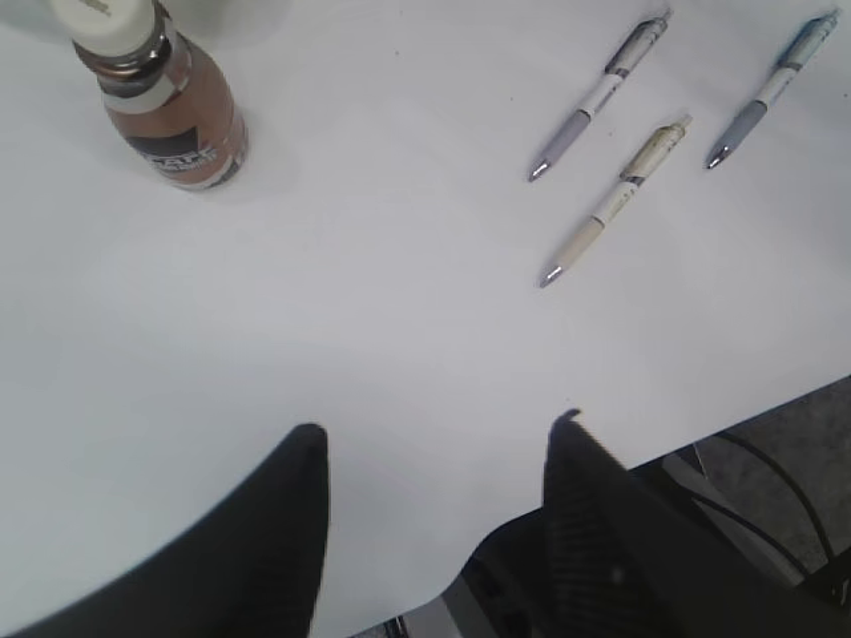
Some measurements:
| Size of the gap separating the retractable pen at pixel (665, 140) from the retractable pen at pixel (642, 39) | 35 mm |
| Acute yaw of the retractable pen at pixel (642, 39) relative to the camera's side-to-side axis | 51 deg |
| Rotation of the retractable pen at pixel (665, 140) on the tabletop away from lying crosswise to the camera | 49 deg |
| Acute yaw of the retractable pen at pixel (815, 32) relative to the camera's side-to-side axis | 49 deg |
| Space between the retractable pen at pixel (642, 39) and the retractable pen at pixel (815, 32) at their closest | 71 mm |
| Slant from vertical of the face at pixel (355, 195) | 90 deg |
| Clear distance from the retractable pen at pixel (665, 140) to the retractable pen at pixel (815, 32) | 21 mm |
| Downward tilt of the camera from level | 83 deg |
